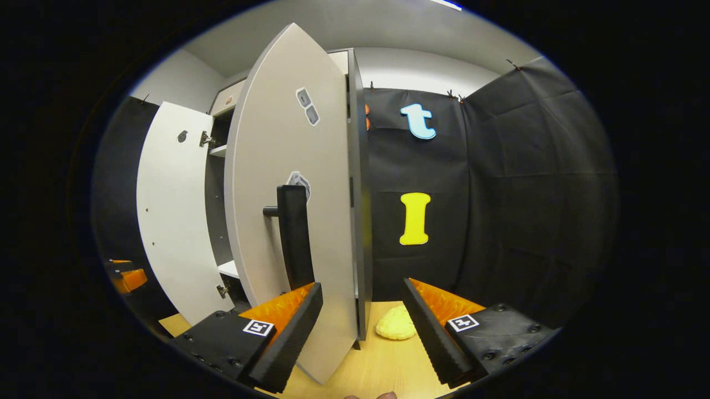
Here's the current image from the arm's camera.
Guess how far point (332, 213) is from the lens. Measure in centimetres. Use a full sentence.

The camera is separated from point (332, 213) by 25.3 cm.

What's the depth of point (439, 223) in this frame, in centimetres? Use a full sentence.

The depth of point (439, 223) is 93.0 cm.

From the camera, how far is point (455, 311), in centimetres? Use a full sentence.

The estimated depth of point (455, 311) from the camera is 7.6 cm.

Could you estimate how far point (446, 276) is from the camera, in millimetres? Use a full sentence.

Point (446, 276) appears at a camera distance of 948 mm.

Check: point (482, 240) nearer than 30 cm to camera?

no

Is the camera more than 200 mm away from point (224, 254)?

yes

